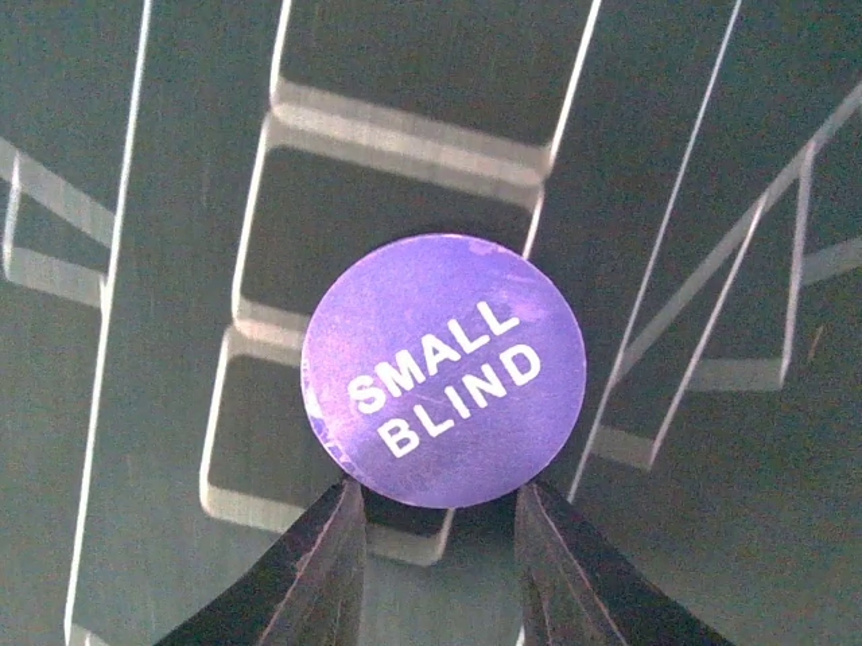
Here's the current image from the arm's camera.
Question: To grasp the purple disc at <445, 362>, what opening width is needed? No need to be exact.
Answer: Approx. 4 centimetres

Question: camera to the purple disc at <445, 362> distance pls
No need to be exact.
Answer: Approx. 8 centimetres

